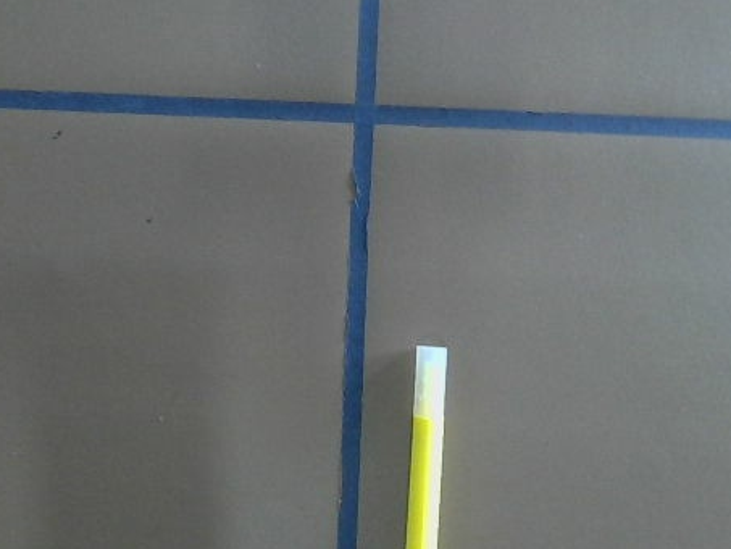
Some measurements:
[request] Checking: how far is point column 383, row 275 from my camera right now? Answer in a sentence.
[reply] The distance from the camera to point column 383, row 275 is 0.391 m.
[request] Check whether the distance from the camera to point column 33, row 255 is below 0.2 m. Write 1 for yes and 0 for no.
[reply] 0
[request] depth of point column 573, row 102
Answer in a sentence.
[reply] The camera depth at point column 573, row 102 is 0.400 m.
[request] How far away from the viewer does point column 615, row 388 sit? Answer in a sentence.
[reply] The depth of point column 615, row 388 is 0.398 m.
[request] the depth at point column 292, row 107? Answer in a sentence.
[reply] By my estimate, point column 292, row 107 is 0.389 m from the camera.
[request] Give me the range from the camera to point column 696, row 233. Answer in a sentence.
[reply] Seen from the camera, point column 696, row 233 lies at a depth of 0.403 m.
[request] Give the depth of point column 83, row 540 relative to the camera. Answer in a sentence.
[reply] The camera's distance to point column 83, row 540 comes out to 0.376 m.
